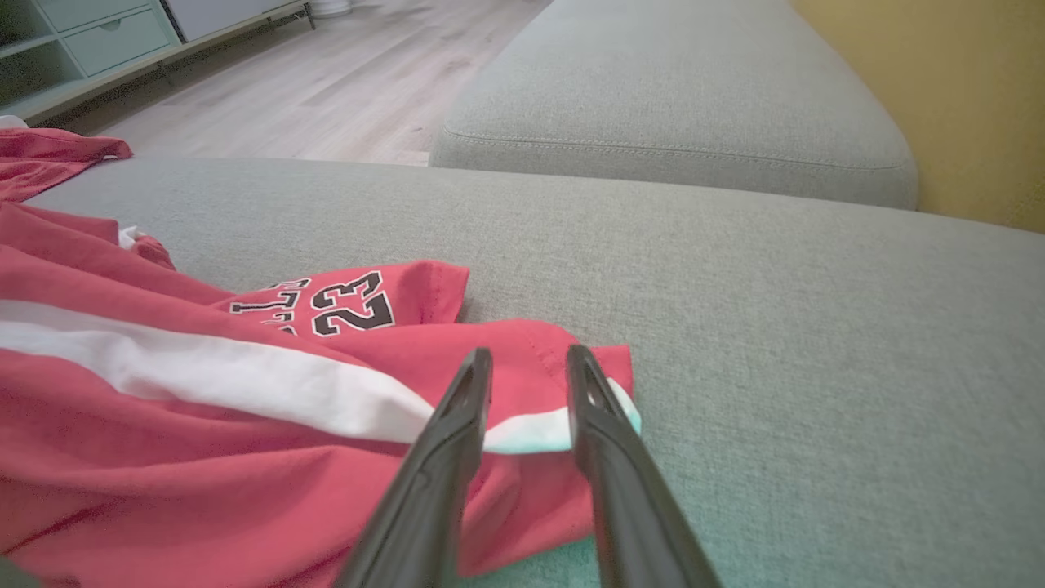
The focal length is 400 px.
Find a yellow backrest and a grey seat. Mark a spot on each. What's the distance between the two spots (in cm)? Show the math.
Yellow backrest: at (944, 55), depth ≈ 41.8 cm
Grey seat: at (695, 92), depth ≈ 44.3 cm
Difference across the image ≈ 28.6 cm
Depth difference = 44.3 - 41.8 = 2.5 cm
Straight-line distance = sqrt(difference across the image^2 + depth difference^2) = sqrt(28.6^2 + 2.5^2) = 28.7 cm
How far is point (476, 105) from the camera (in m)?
0.488
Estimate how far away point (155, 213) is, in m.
0.291
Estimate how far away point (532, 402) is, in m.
0.134
